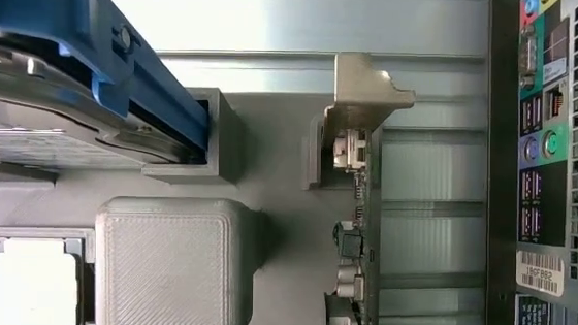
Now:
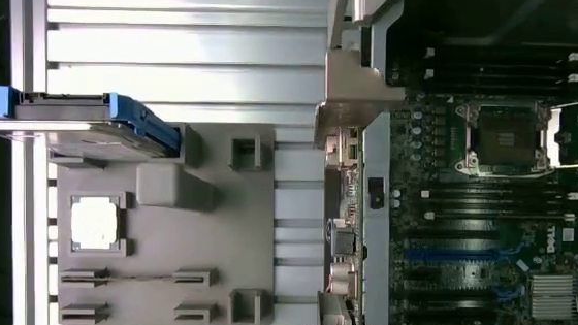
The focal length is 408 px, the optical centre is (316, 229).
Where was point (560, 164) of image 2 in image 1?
out of view
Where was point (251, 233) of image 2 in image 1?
hidden
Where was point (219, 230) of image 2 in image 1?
[277, 302]
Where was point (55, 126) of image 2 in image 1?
out of view
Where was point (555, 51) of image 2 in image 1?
out of view
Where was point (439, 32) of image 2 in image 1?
out of view
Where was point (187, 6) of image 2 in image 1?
out of view
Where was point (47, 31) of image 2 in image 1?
out of view
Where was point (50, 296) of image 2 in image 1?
out of view
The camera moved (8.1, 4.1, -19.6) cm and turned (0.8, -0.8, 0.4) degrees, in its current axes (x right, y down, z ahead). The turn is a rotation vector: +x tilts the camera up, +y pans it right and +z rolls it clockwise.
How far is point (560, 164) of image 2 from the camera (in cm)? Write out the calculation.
In image 1: out of view, so can't triangulate
Estimated depth ≈ 39.9 cm
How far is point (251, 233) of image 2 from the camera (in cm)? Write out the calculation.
In image 1: hidden, so can't triangulate
Estimated depth ≈ 41.4 cm
